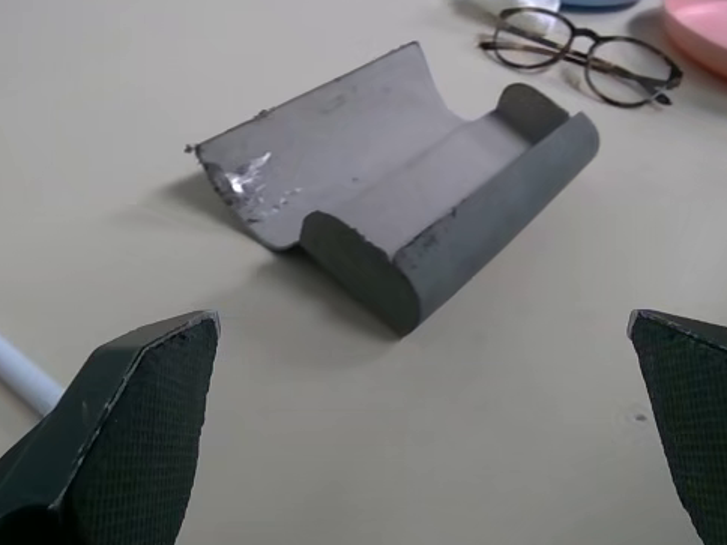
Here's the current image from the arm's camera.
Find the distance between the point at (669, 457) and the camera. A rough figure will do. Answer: 0.09 metres
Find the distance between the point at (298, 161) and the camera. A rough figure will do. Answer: 0.28 metres
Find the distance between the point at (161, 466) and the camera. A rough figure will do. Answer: 0.07 metres
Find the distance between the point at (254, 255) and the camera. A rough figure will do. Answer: 0.24 metres
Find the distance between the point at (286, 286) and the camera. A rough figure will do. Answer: 0.23 metres
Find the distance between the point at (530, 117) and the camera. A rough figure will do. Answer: 0.31 metres
